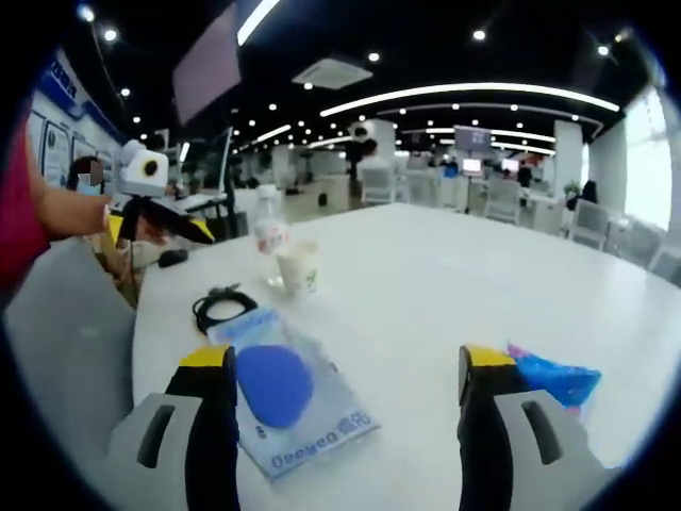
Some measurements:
In reality, the paper cup near <296, 256> is 2.2in wide.
The longest measurement of the paper cup near <296, 256> is around 3.6in.
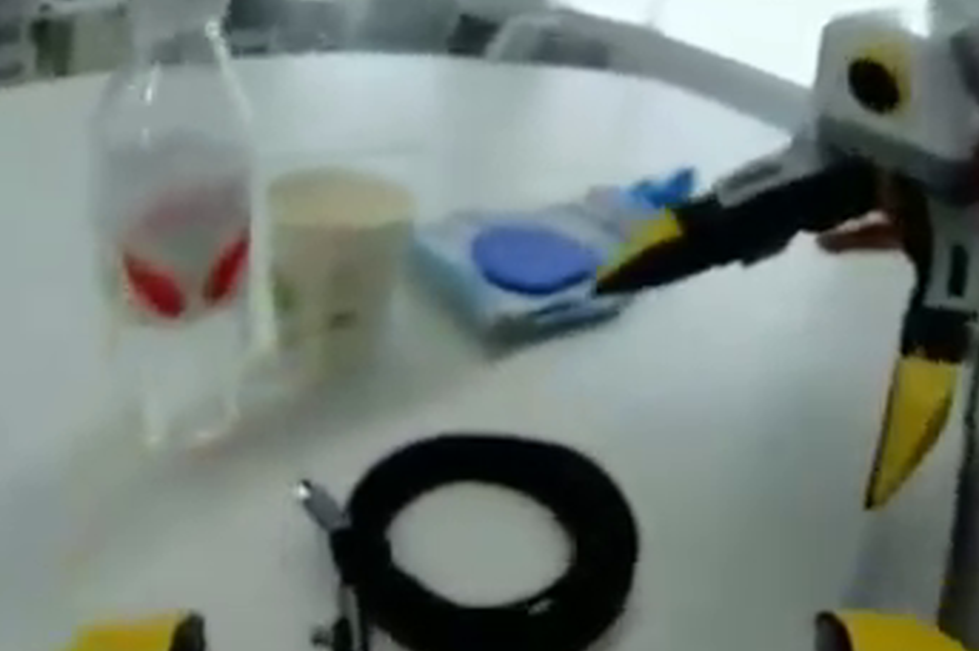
In reality, the white paper cup near <341, 224> is 2.1in wide.
